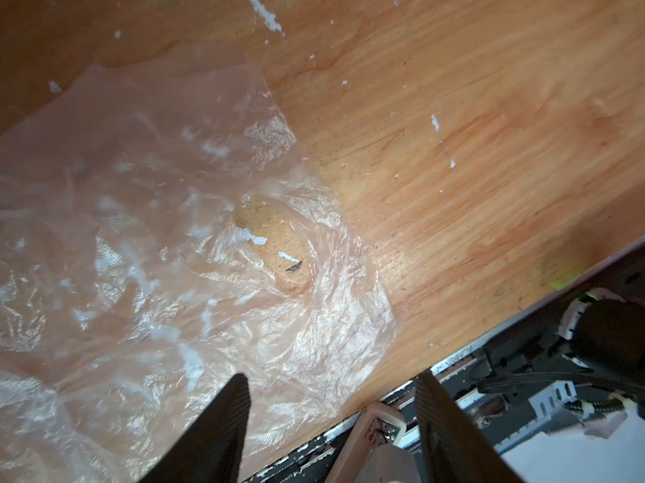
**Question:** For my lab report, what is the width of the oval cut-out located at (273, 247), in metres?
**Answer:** Approx. 0.04 metres.

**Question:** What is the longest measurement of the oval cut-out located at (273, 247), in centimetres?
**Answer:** Approx. 8 centimetres.

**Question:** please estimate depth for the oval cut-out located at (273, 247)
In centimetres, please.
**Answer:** Approx. 21 centimetres.

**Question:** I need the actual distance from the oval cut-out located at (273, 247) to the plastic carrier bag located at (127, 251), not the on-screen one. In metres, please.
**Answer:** Approx. 0.10 metres.

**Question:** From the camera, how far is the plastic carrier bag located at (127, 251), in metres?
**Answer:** Approx. 0.19 metres.

